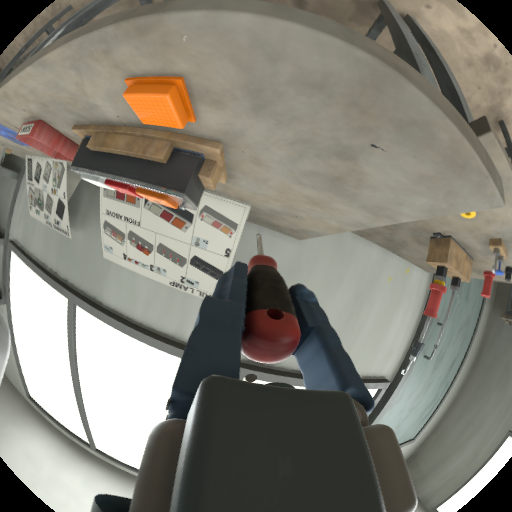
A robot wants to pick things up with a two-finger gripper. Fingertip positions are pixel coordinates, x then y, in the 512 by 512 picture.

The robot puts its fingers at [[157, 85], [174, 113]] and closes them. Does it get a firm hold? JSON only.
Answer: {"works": false, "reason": "too_narrow"}

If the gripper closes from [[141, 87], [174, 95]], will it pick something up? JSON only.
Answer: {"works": false, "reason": "too_narrow"}

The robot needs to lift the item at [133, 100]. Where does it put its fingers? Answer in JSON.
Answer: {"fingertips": [[120, 82], [199, 104]]}

